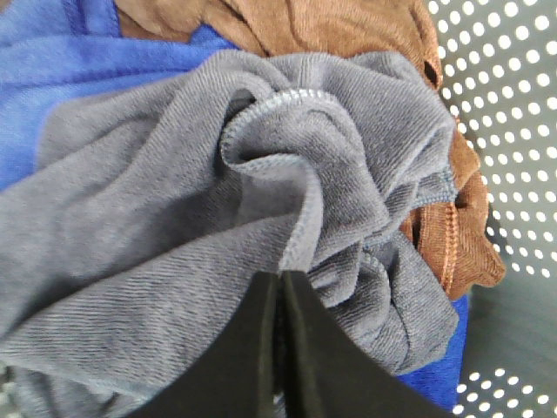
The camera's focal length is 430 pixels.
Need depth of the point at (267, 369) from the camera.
Looks like 74 mm.

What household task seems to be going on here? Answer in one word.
laundry

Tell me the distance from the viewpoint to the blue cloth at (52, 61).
Roughly 187 mm from the viewpoint.

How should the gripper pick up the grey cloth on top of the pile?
Pinch a raised fold and lift

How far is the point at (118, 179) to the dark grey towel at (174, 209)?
Around 27 mm, point to point.

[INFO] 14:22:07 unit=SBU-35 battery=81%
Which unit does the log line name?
SBU-35

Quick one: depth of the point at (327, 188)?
Close to 179 mm.

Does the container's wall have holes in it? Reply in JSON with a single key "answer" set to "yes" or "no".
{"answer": "yes"}

